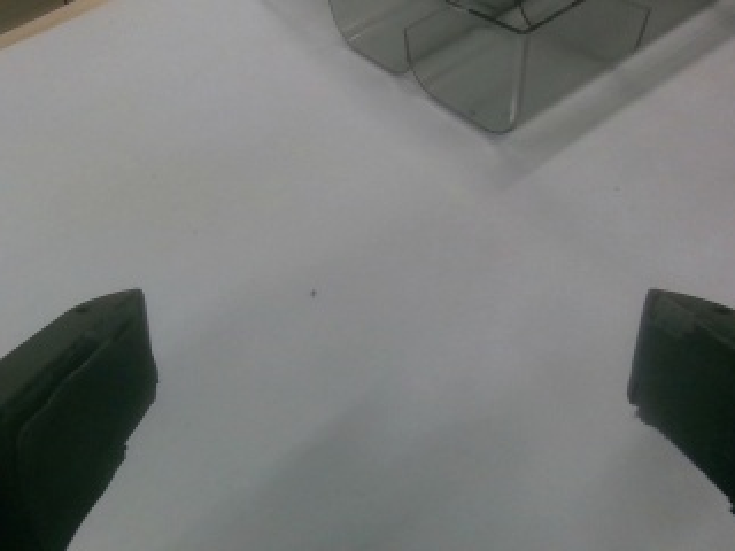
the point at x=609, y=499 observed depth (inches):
4.6
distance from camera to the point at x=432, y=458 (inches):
5.0
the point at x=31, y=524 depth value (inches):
2.4
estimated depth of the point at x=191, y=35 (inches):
11.0
